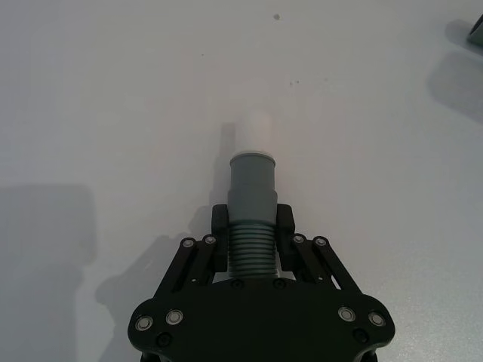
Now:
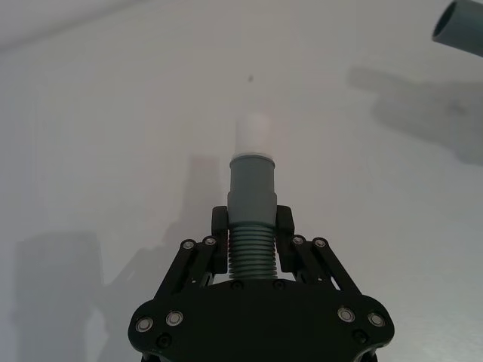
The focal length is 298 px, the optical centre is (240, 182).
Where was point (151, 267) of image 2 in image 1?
[142, 223]
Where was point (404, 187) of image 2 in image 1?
[454, 156]
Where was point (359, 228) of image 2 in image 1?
[400, 198]
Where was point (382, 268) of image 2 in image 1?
[425, 248]
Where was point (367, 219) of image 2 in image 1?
[410, 188]
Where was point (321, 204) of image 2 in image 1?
[357, 165]
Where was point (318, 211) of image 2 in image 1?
[353, 174]
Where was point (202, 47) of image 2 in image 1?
out of view
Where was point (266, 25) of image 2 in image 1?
out of view
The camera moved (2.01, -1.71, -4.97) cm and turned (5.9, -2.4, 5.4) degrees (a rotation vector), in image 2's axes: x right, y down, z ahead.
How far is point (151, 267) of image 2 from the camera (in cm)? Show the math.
Match in image 1: (142, 223)
Lens distortion: small
Without the rotation = (142, 223) rotated by (-5.9, 2.4, -5.4) degrees = (159, 263)
Shift in x = 159 - 151 = 8 px, too small to triangulate
Depth by eye: about 22.0 cm
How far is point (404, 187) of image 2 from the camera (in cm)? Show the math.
Match in image 1: (454, 156)
Lens distortion: small
Without the rotation = (454, 156) rotated by (-5.9, 2.4, -5.4) degrees = (470, 165)
Shift in x = 470 - 404 = 66 px
Pixels from centre = 470 - 240 = 230 px
Depth = (focal length * move right - pixels from centre * move ahead) / shift = (298 * 2.01 - 230 * (-4.97)) / 66 = (598.98 - (-1143.1)) / 66 = 1742.08 / 66 = 26.4 cm
